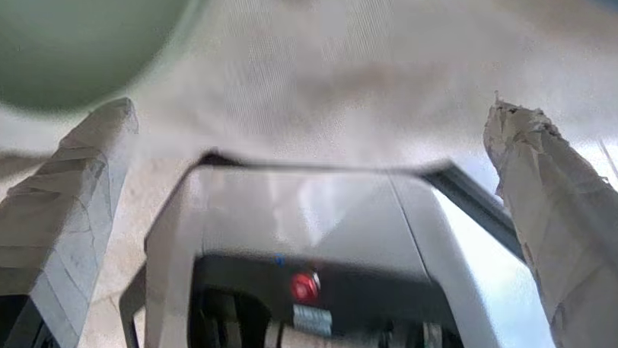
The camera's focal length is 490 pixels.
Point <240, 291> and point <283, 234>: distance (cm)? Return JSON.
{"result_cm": 9.4}
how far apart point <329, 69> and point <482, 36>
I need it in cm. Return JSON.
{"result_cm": 5.2}
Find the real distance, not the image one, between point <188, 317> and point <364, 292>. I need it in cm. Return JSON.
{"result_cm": 22.2}
